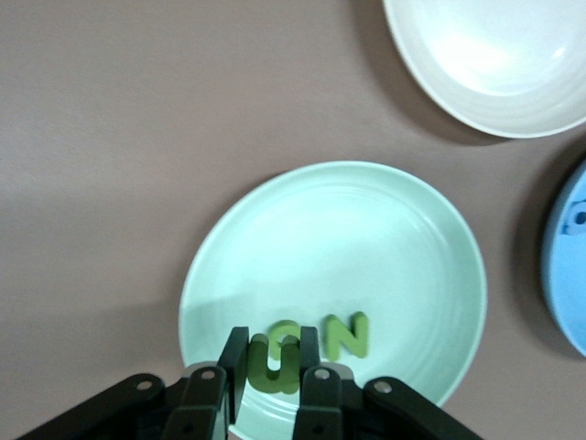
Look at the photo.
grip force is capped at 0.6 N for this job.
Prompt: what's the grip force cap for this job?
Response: the grip force is capped at 0.6 N.

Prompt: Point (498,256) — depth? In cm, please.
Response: Depth: 26.1 centimetres.

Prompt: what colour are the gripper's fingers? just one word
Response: black

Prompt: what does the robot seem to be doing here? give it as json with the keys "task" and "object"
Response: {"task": "picking up or placing a letter on a plate", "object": "u-shaped letter"}

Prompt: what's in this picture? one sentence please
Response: a view from above of a few round dishes on a plain surface, with a gripper at the bottom edge.

